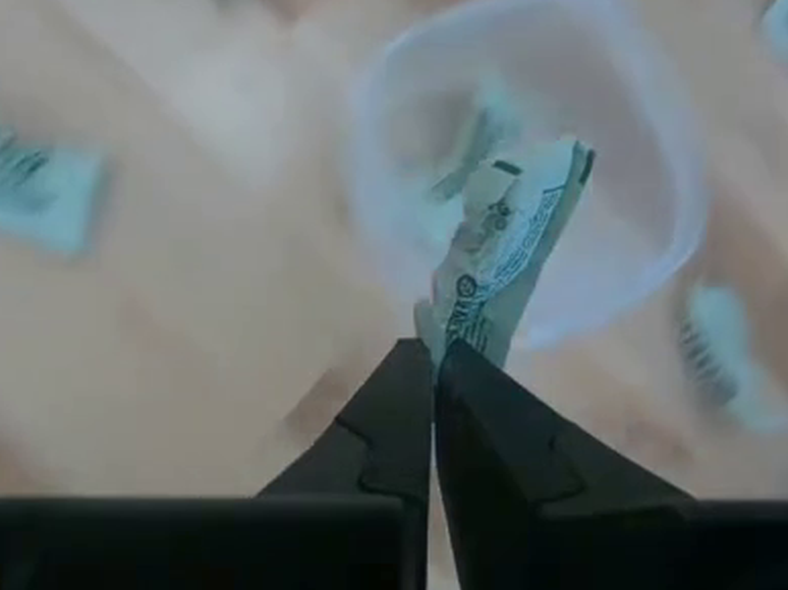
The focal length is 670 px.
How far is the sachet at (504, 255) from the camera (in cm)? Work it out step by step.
Real span ≈ 1.5 cm
Opposite edges: (454, 232), (541, 273)
Span in pixels = √((541 - 454)² + (273 - 232)²) = 96 px
Depth = focal length · real span / span in pixels = 670 · 1.5 / 96 = 10.5 cm
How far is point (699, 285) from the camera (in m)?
0.24
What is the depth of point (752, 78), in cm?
25.7
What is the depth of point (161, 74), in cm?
19.2
